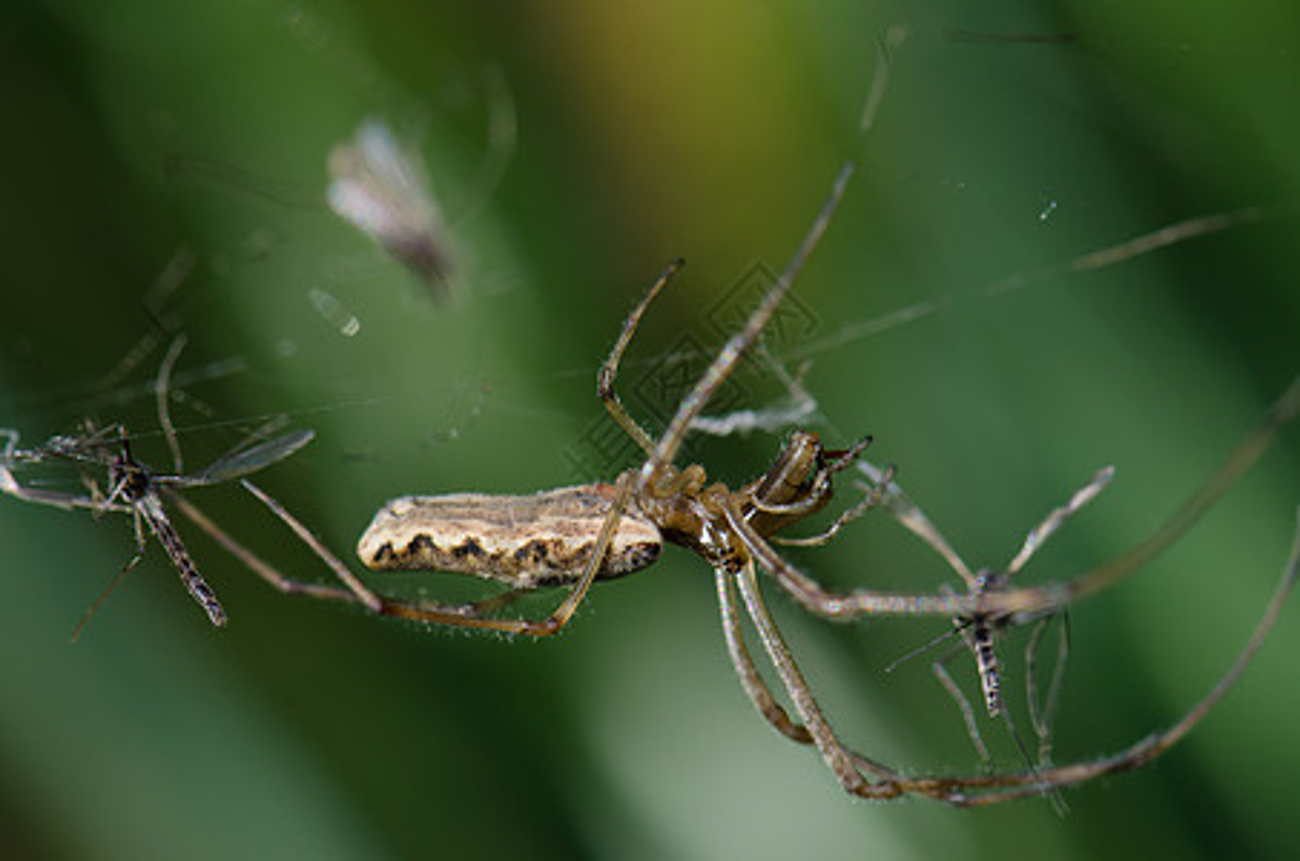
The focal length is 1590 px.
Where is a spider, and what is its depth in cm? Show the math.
Location: (736, 561)
Endpoints: (176, 500), (1261, 638)
Size in pixels = √((1261 − 176)² + (638 − 500)²) = 1094 px
True size ≈ 2.7 cm
Depth = focal length × true size ÷ size in pixels = 1590 × 2.7 ÷ 1094 = 3.9 cm
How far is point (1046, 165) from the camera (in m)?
0.044
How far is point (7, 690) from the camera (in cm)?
4.6
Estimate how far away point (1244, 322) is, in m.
0.043
